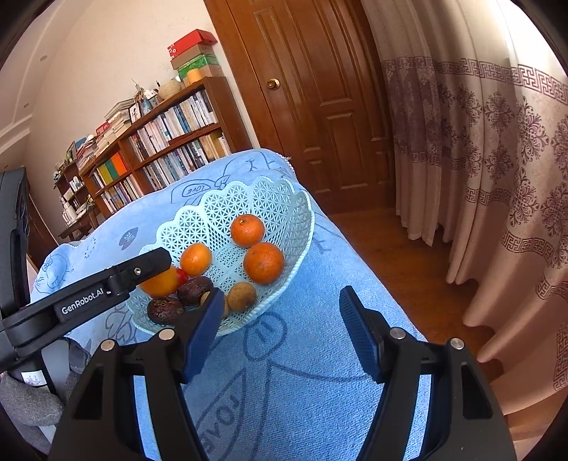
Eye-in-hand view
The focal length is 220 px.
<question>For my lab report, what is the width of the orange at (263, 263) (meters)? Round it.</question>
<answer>0.04 m.</answer>
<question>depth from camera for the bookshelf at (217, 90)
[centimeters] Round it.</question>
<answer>93 cm.</answer>
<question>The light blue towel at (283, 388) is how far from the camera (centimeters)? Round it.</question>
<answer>12 cm.</answer>
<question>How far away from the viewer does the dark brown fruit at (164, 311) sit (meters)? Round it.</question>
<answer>0.16 m.</answer>
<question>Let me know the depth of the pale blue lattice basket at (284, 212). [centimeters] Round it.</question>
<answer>24 cm.</answer>
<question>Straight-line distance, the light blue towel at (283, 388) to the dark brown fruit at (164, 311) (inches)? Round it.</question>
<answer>5 in.</answer>
